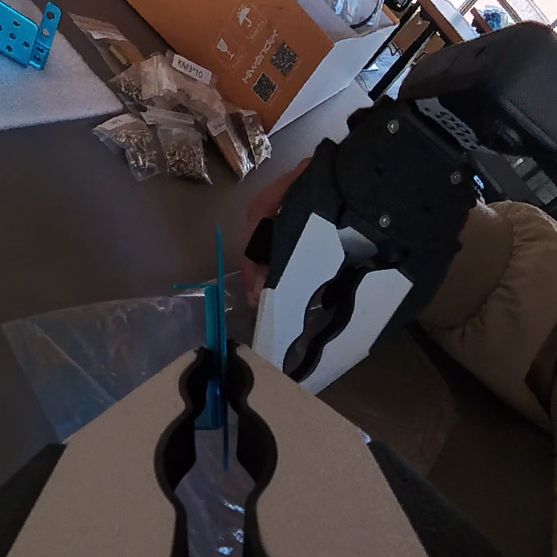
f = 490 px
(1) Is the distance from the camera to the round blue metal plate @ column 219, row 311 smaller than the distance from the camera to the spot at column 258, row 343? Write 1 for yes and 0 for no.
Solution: 1
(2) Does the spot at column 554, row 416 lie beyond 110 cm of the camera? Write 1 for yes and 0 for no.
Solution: 0
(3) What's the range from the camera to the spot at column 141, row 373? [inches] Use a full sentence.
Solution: The spot at column 141, row 373 appears at a camera distance of 8.4 in.
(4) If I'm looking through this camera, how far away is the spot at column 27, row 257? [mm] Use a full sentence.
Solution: The camera sees the spot at column 27, row 257 at a depth of 220 mm.
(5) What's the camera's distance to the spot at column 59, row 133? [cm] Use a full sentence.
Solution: The camera sees the spot at column 59, row 133 at a depth of 28.9 cm.
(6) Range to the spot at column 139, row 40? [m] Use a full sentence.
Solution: The z-distance from the camera to the spot at column 139, row 40 is 0.427 m.
